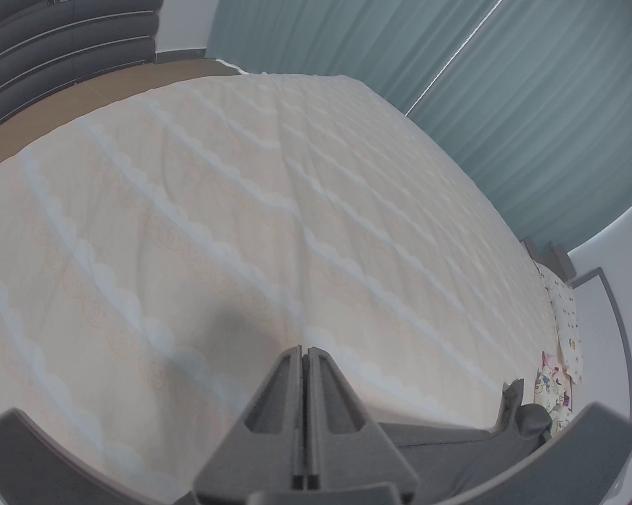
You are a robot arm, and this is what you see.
- point column 227, row 405 z distance from camera: 10.7 cm.
- camera-to-point column 412, row 268 distance: 25.6 cm.
- line length point column 412, row 268 to point column 227, row 405: 24.4 cm.
- point column 343, row 109 → point column 470, row 166 length: 115.6 cm.
- distance camera to point column 239, row 159: 21.2 cm.
